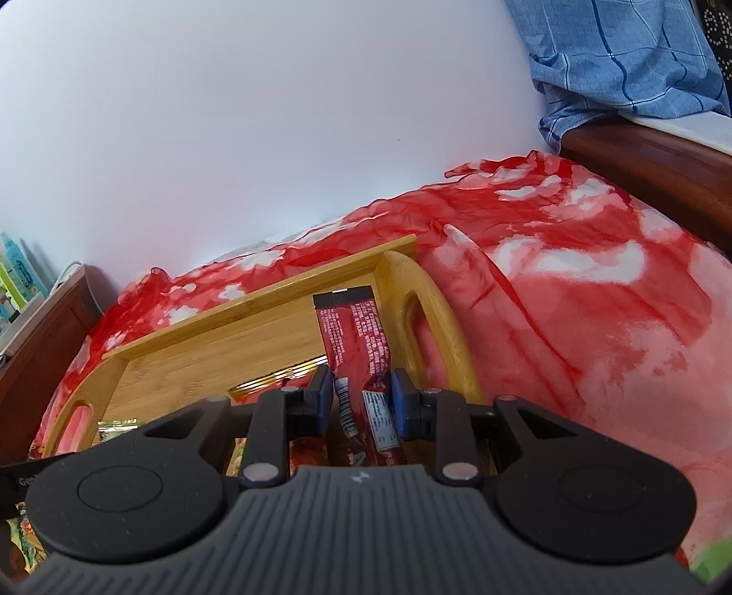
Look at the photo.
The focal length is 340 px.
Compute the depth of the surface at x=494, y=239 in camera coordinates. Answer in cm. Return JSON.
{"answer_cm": 27.9}
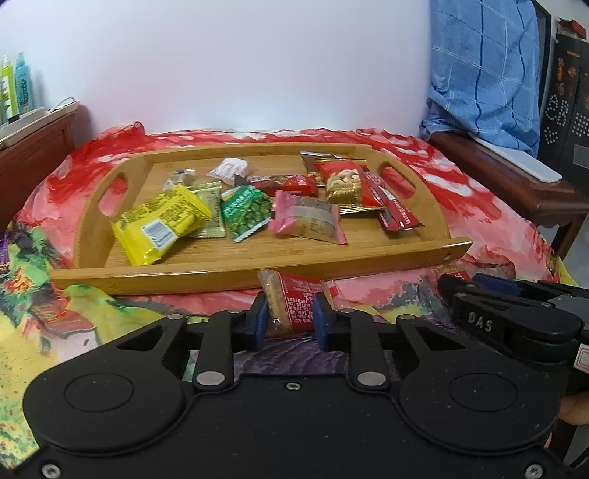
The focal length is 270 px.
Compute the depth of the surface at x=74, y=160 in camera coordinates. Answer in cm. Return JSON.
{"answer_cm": 44.3}
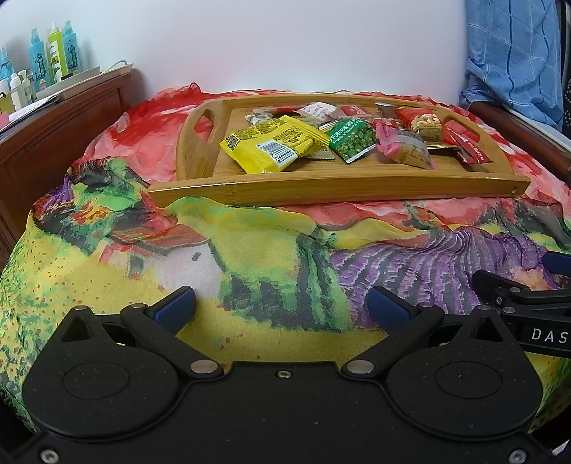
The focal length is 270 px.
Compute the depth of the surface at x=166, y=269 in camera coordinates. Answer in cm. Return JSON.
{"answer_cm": 16.1}
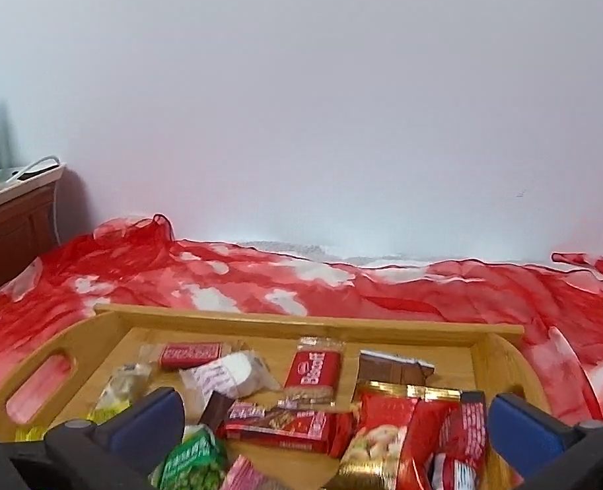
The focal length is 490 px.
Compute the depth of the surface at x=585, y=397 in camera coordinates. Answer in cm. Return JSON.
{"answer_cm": 28.5}
